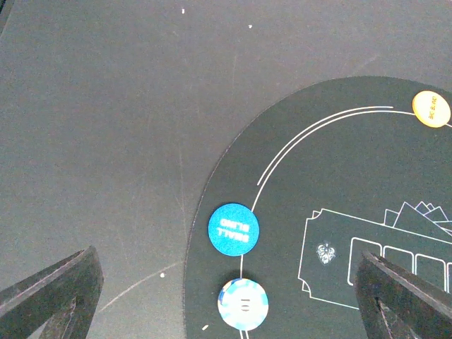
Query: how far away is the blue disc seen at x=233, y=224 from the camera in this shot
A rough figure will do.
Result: Approximately 26 centimeters
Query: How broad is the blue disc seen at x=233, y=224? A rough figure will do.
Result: Approximately 5 centimeters
